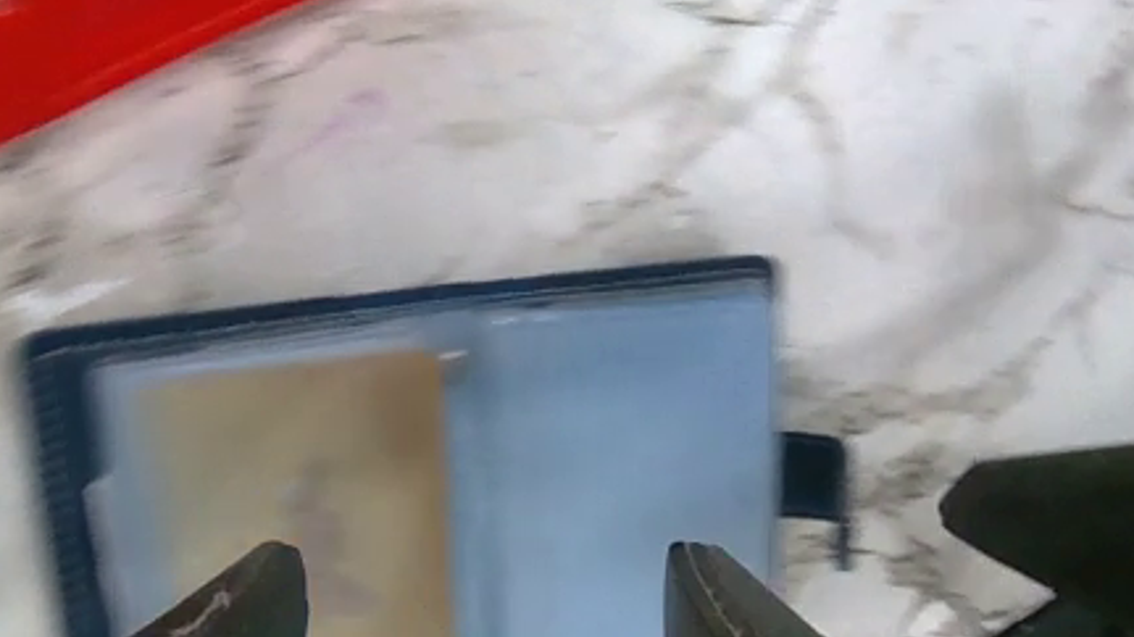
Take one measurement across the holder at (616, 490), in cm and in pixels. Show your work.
True size ≈ 16.9 cm
Edge pixels: (54, 581), (842, 483)
Apparent size = √((842 − 54)² + (581 − 483)²) = 794 px
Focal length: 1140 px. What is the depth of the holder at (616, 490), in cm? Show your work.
Distance = focal length × true size / apparent size = 1140 × 16.9 / 794 = 24.3 cm
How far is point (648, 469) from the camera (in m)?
0.247
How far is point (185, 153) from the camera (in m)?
0.202
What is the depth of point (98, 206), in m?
0.197
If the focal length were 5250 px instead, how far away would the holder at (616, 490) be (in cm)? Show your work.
Distance = focal length × true size / apparent size = 5250 × 16.9 / 794 = 111.7 cm
